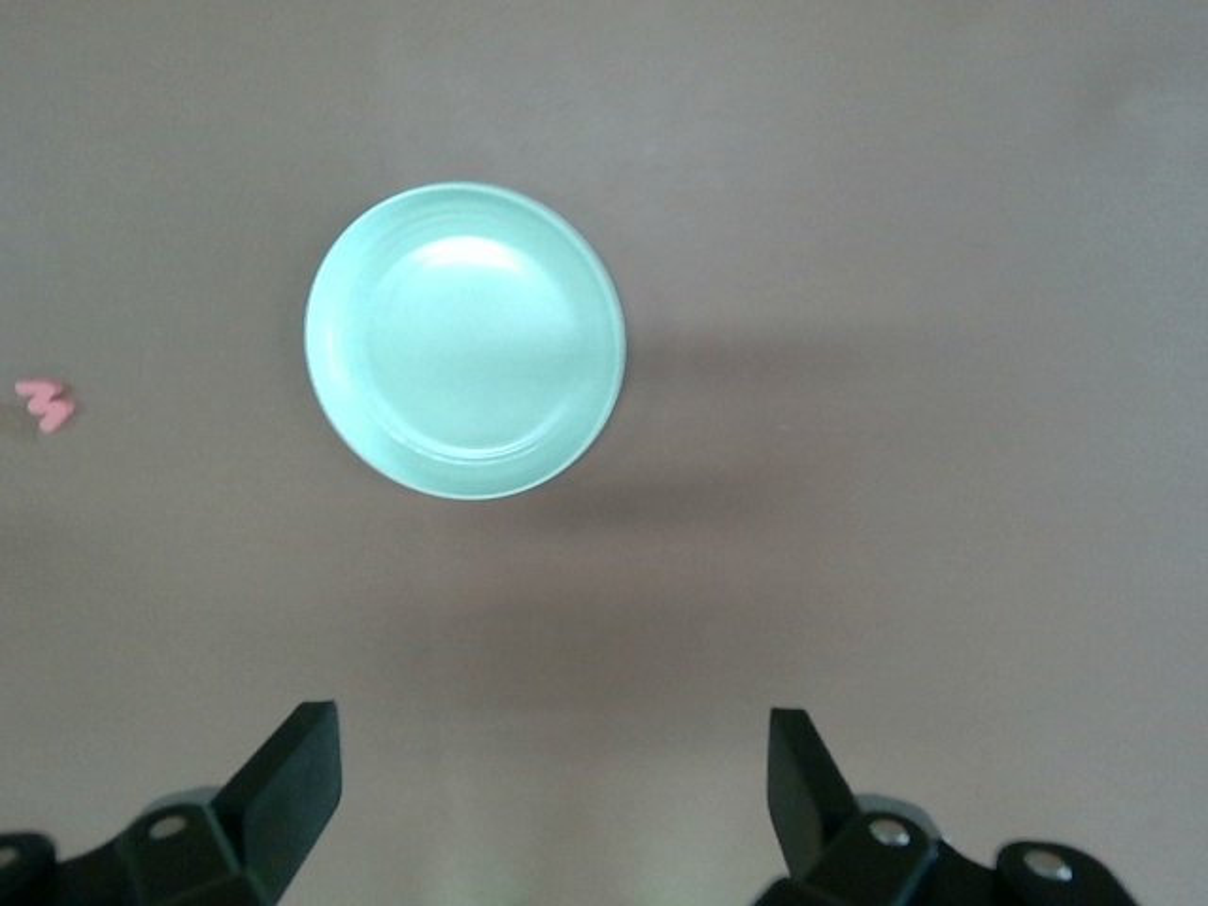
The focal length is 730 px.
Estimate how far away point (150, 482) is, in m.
0.511
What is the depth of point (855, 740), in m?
0.566
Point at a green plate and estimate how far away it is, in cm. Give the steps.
Location: (465, 340)
Opposite edges: (304, 341), (625, 341)
Size in the image = 625 - 304 = 321 px
Actual size ≈ 20.1 cm
Distance = focal length × actual size / size in the image = 730 × 20.1 / 321 = 45.7 cm
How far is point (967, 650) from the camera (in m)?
0.544
